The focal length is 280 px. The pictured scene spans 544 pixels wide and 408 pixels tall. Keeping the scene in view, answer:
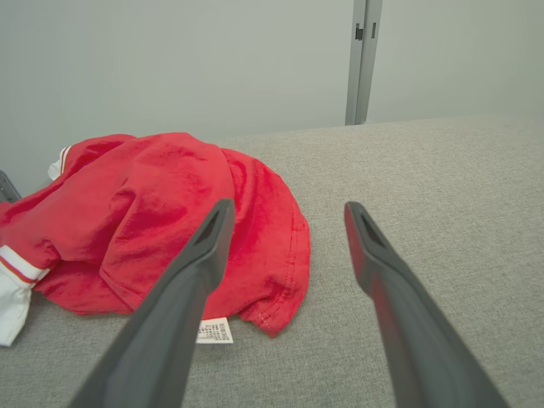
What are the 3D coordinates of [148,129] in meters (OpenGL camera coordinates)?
(-0.284, 0.172, -0.638)

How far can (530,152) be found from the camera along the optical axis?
33.1 centimetres

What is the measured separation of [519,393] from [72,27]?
748 mm

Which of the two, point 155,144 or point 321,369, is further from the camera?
point 155,144

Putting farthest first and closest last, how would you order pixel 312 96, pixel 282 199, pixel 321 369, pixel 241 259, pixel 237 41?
pixel 312 96
pixel 237 41
pixel 282 199
pixel 241 259
pixel 321 369

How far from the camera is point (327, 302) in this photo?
20.2cm

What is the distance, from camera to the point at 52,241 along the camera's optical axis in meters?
0.19

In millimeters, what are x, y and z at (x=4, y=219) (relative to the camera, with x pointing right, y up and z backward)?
(-258, -15, -263)

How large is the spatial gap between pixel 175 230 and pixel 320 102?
61.3cm

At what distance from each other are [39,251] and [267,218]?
17.3 centimetres

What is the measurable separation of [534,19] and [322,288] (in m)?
0.92

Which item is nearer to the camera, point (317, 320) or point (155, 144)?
point (317, 320)

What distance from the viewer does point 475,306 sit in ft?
0.62

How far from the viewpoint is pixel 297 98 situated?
0.69 meters

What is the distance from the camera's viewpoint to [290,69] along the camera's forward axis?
63.9 cm

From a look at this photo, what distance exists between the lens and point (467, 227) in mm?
240

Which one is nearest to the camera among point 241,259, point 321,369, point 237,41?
point 321,369

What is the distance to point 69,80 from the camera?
53.9cm

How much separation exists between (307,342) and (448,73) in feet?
2.69

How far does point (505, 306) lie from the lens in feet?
0.61

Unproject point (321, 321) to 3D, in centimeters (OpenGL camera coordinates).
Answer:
(3.4, -8.2, -19.2)

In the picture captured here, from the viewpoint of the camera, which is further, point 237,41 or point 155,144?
point 237,41

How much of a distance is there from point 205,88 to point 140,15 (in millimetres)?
176
